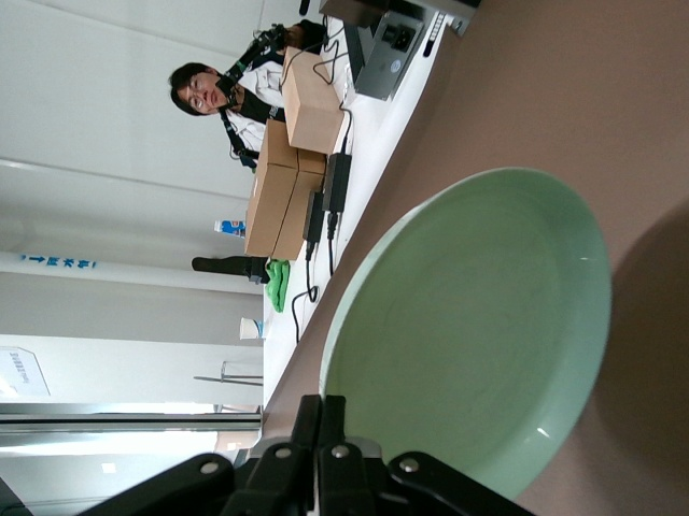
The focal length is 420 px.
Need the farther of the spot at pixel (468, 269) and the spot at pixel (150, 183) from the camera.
The spot at pixel (150, 183)
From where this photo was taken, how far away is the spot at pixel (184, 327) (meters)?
Approximately 2.65 meters
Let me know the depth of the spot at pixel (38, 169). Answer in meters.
Approximately 2.37 meters
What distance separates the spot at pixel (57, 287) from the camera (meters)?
Approximately 2.52 meters
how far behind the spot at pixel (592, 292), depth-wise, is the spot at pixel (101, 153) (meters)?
Approximately 2.17 meters
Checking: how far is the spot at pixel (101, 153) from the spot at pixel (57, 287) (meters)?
Approximately 0.87 meters
